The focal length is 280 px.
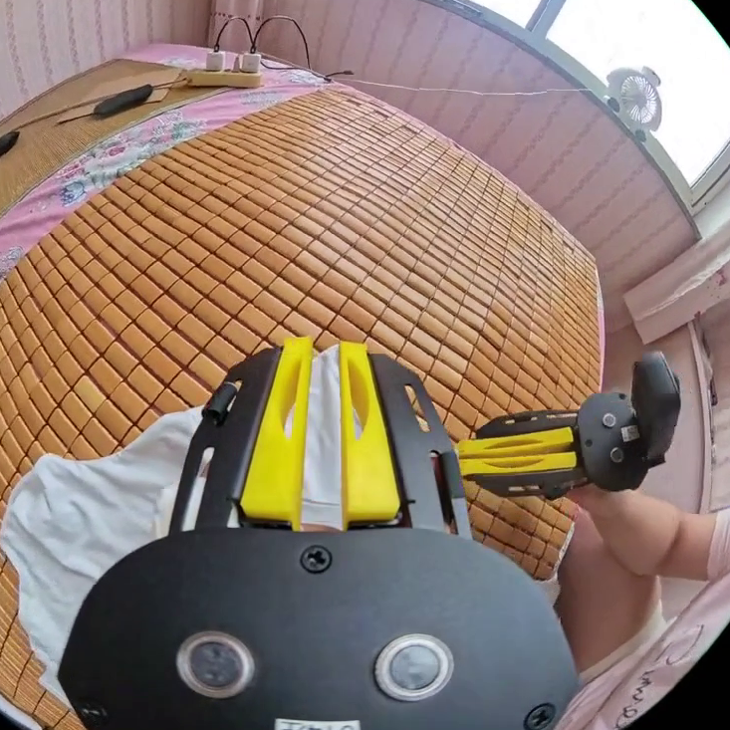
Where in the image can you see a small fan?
[637, 99]

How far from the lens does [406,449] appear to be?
7.9cm

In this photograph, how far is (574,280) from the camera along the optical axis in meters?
0.582

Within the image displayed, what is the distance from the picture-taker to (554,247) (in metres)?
0.600

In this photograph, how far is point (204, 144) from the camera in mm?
364

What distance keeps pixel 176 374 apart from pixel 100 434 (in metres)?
0.111

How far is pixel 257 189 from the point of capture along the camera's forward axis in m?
0.360

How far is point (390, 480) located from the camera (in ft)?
0.234

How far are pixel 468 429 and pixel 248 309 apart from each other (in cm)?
31.0

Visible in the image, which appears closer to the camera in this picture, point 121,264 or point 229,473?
point 229,473

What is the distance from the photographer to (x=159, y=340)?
25.9 cm

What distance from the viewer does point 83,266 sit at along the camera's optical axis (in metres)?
0.239

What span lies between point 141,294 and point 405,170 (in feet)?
1.745

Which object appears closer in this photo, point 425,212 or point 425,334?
point 425,334

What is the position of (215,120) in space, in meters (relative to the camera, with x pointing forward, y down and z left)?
(0.400, -0.529, 0.309)

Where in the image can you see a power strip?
[224, 77]

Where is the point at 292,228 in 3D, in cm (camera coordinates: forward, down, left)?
(35.7, -19.2, 10.0)

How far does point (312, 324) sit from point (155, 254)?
233 mm
